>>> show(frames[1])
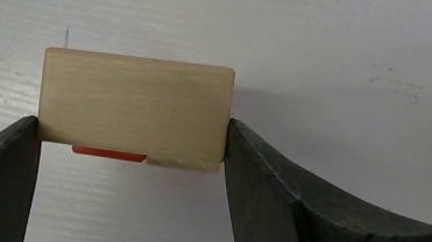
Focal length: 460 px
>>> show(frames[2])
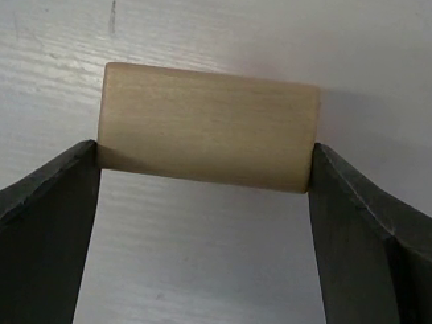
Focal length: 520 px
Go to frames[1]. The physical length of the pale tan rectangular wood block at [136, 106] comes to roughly 5.9 centimetres.
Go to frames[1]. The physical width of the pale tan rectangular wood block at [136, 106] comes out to 3.0 centimetres.
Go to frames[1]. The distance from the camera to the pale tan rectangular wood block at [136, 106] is 14.0 centimetres.
